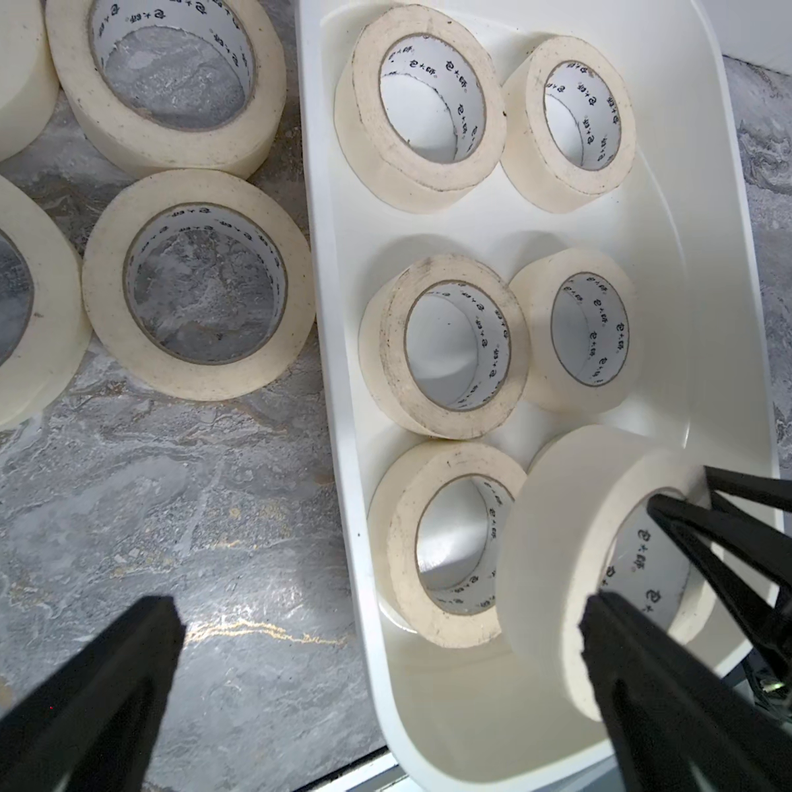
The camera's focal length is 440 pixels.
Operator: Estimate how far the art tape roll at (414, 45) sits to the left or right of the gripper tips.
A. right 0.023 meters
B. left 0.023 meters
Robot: A.
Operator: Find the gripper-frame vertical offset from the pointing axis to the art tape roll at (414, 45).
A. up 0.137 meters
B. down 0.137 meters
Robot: A.
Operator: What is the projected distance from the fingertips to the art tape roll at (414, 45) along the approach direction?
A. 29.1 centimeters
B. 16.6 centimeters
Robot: A.
